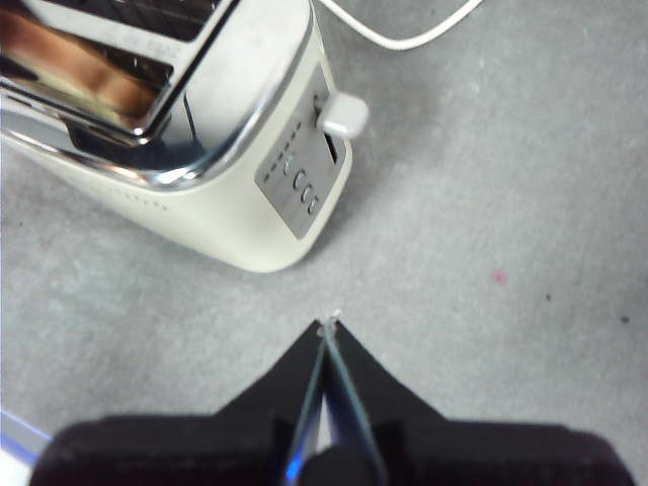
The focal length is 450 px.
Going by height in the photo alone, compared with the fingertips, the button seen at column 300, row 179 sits higher.
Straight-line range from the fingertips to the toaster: 16.4 cm.
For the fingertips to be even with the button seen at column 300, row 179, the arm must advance 19.5 cm.
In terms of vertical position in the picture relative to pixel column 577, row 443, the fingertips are further up.
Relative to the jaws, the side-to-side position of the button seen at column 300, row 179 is 2.2 cm to the left.
